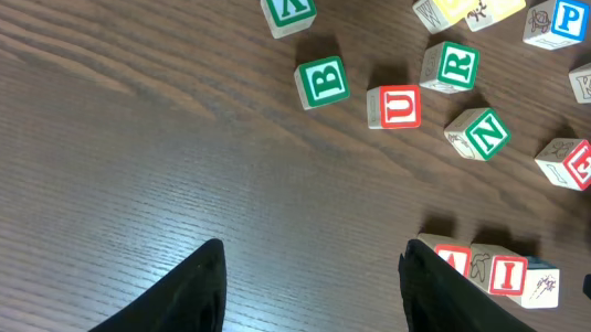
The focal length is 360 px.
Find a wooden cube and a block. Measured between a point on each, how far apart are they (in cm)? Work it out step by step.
Wooden cube: pixel (449, 1), depth ≈ 25.9 cm
Block: pixel (478, 135), depth ≈ 26.4 cm
Difference in the image plane ≈ 10.0 cm
Depth difference = 26.4 − 25.9 = 0.5 cm
Straight-line distance = √(difference in the image plane² + depth difference²) = √(10.0² + 0.5²) = 10.0 cm
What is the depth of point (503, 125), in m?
0.27
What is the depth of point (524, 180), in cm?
30.4
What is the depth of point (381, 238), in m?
0.28
